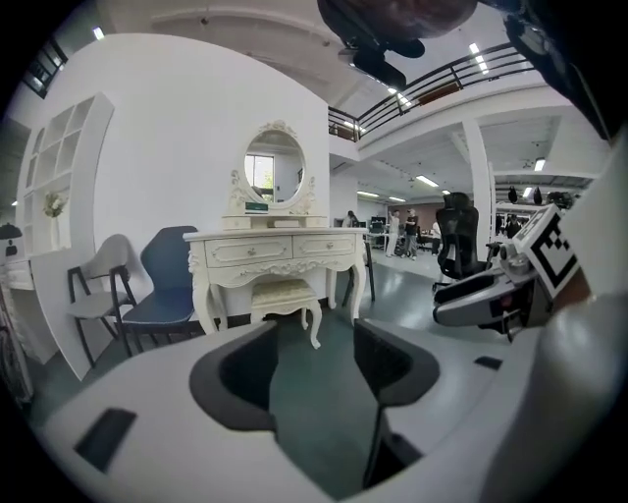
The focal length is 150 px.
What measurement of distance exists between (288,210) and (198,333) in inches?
42.53

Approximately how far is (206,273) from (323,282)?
896mm

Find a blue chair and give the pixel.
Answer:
(166, 286)

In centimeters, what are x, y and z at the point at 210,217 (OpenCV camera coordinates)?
(-63.3, -19.9, 77.4)

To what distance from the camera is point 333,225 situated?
388.4 centimetres

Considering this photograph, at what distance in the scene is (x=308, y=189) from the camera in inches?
40.34

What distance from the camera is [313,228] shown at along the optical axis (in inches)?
27.09

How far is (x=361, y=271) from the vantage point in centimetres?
86.2

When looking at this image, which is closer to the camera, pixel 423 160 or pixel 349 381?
pixel 349 381

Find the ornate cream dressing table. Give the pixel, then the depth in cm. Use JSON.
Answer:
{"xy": [275, 248], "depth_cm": 63.6}

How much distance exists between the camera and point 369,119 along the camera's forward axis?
2.443 metres

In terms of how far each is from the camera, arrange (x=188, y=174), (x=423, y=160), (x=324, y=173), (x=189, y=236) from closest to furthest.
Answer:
(x=189, y=236) < (x=188, y=174) < (x=324, y=173) < (x=423, y=160)

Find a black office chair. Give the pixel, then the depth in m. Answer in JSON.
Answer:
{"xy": [452, 236], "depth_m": 1.076}

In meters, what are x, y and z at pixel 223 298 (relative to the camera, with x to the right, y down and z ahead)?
(-0.623, 0.324, 0.883)

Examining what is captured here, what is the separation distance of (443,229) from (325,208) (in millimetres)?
1175

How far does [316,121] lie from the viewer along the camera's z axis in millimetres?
970

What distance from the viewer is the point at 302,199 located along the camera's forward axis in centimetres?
101.6

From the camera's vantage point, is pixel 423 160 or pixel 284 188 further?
pixel 423 160

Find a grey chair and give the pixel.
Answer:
(99, 290)

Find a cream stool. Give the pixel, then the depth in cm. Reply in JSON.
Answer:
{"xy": [286, 292], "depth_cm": 71.1}

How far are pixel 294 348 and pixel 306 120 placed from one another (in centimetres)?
161.1

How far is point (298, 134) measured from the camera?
92.6 centimetres
